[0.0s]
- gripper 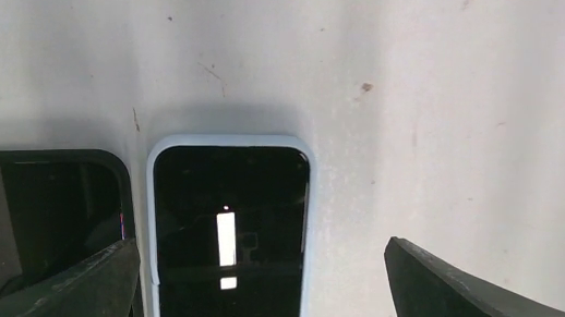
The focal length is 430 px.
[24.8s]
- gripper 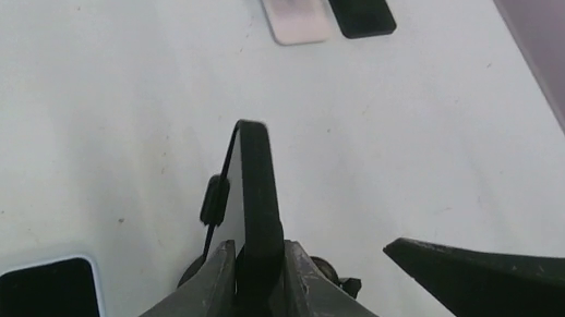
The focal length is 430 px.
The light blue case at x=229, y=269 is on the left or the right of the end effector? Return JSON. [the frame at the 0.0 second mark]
{"result": "left"}
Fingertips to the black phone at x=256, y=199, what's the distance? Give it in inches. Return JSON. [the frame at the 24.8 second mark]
{"result_in": 0.6}
